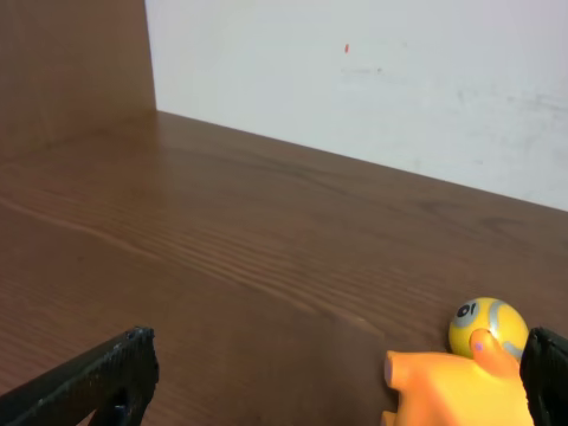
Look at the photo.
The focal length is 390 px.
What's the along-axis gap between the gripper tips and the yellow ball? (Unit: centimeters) 15.0 centimeters
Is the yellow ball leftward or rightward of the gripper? right
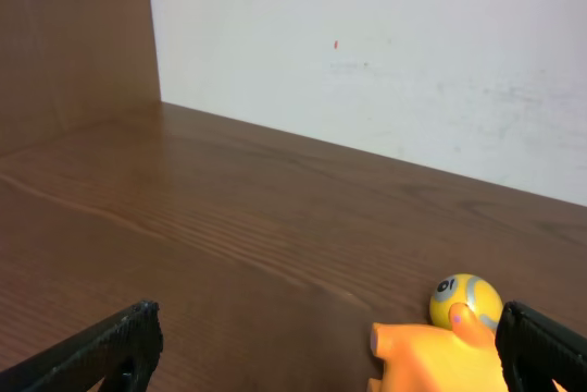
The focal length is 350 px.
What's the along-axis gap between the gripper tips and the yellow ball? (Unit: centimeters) 15.0 centimeters
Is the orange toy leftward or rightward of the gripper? right
